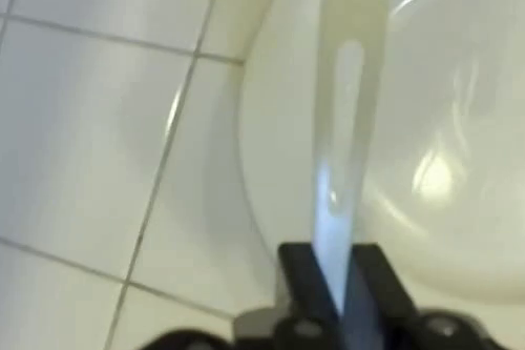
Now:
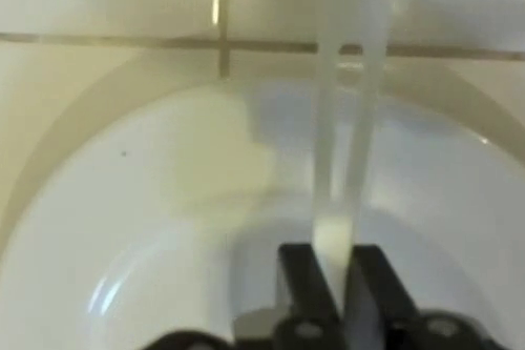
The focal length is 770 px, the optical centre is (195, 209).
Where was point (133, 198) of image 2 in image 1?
out of view
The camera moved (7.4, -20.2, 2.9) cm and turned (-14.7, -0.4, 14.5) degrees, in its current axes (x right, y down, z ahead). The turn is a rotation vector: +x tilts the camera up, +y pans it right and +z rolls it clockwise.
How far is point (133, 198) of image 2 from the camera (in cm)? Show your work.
In image 1: out of view, so can't triangulate
Estimated depth ≈ 25.0 cm
